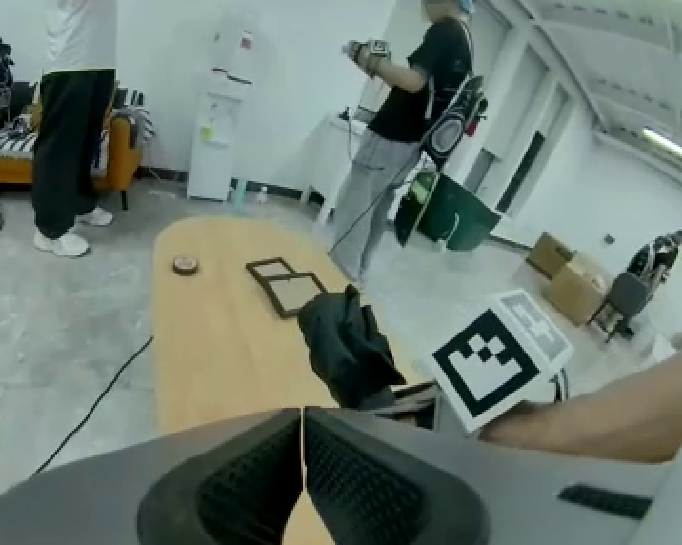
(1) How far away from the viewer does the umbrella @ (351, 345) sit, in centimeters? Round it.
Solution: 22 centimeters
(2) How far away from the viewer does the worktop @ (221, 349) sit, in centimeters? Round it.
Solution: 46 centimeters
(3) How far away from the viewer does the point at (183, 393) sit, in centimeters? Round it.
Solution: 37 centimeters
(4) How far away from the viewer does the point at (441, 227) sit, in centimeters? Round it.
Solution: 278 centimeters
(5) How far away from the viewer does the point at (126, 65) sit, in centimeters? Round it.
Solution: 131 centimeters
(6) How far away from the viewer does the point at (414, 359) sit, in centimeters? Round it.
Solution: 134 centimeters
